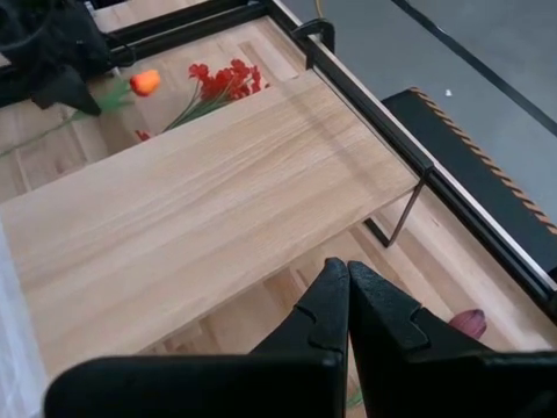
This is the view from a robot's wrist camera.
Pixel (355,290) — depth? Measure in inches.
around 3.3 inches

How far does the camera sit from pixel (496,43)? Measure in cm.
around 205.6 centimeters

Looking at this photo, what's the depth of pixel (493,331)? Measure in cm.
around 42.2 centimeters

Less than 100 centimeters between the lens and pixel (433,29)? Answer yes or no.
no

